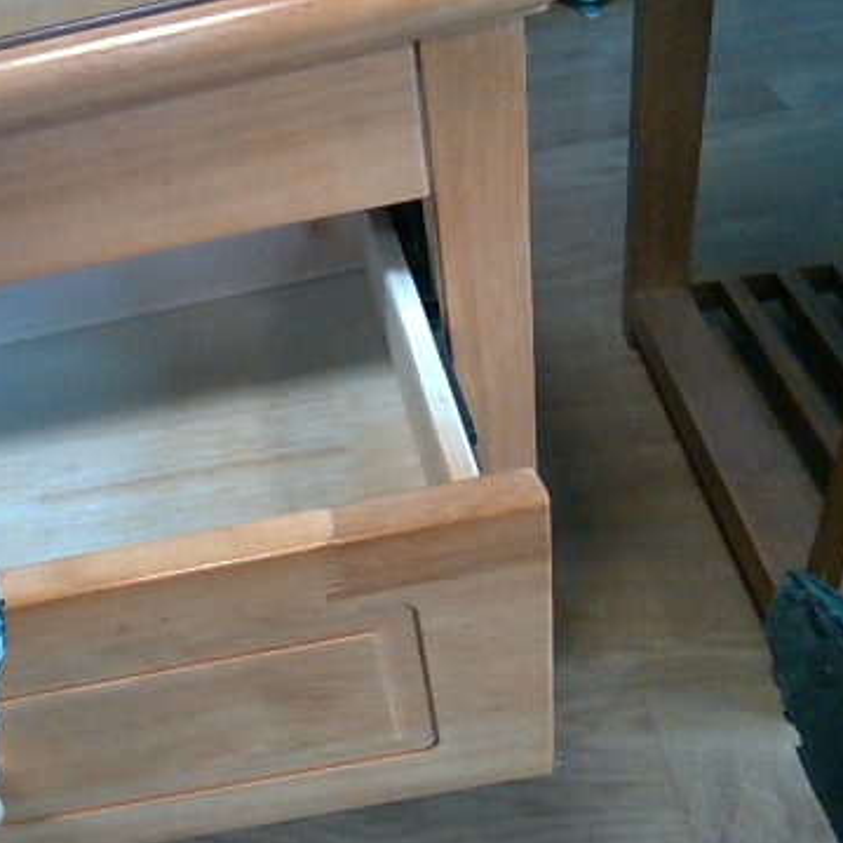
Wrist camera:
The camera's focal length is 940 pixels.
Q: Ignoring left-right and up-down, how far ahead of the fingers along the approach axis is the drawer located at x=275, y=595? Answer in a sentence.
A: The remaining forward travel before the fingers are even with the drawer located at x=275, y=595 is 115 millimetres.
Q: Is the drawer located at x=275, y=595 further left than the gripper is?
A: Yes.
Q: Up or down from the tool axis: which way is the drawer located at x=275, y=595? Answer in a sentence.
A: To aim directly at the drawer located at x=275, y=595, the end effector must shift, in its own frame, down.
